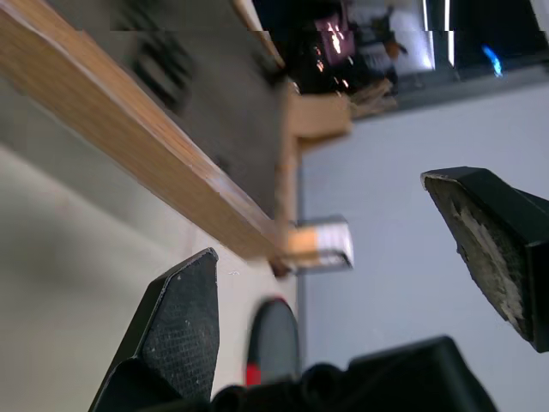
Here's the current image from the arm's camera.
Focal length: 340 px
When you look at this picture and think about how far things are from the camera, which would you say is nearer, the spot at [522, 248] or the spot at [46, 68]?
[A] the spot at [522, 248] [B] the spot at [46, 68]
A
What depth does the camera see the spot at [190, 320] at?
[A] 8.6 cm [B] 18.9 cm [C] 12.8 cm
A
How far is the spot at [520, 286] from where the picture was taken?
[A] 4.7 cm [B] 9.8 cm [C] 3.2 cm [D] 6.8 cm
D
